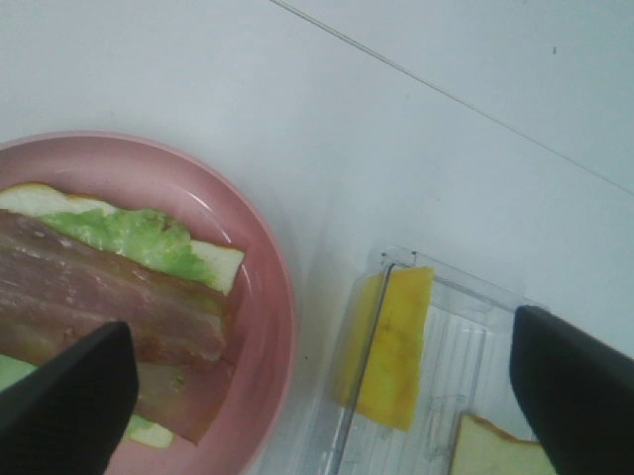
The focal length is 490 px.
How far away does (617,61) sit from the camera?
1.580 ft

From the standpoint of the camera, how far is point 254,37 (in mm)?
337

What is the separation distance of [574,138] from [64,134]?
0.40 m

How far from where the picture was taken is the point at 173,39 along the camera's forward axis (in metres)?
0.32

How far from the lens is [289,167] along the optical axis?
0.33 m

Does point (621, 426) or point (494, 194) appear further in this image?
point (494, 194)

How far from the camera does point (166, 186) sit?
0.29 metres

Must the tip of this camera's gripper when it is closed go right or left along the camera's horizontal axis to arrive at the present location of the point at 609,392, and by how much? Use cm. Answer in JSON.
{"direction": "right", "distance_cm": 5.0}

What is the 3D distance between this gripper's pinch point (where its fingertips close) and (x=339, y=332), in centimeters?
20.8

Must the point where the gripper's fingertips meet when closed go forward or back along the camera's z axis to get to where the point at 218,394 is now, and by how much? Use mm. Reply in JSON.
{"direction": "forward", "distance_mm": 132}

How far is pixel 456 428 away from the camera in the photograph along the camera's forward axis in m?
0.34

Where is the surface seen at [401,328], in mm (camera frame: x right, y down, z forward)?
(44, 56, 259)

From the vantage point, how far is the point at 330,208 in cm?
33.7

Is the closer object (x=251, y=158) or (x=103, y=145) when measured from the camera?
(x=103, y=145)

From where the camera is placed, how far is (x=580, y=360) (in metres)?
0.09

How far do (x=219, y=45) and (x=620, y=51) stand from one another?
15.60 inches

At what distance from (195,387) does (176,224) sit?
8.6cm

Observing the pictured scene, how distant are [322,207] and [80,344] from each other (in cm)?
24.1

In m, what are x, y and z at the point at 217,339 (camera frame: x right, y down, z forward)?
(-0.052, 0.062, 0.257)

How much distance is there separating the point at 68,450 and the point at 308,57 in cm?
30.6

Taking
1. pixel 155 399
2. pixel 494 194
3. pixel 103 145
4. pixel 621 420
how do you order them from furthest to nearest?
pixel 494 194, pixel 103 145, pixel 155 399, pixel 621 420

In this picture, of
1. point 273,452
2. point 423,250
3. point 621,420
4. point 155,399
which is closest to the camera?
point 621,420

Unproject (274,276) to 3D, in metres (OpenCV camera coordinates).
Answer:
(-0.024, 0.033, 0.287)

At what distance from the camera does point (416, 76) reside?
1.265 feet

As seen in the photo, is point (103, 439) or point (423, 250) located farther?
point (423, 250)

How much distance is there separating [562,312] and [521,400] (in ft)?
1.05

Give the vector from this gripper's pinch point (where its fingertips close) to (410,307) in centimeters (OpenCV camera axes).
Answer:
(4.9, 1.4, 13.9)
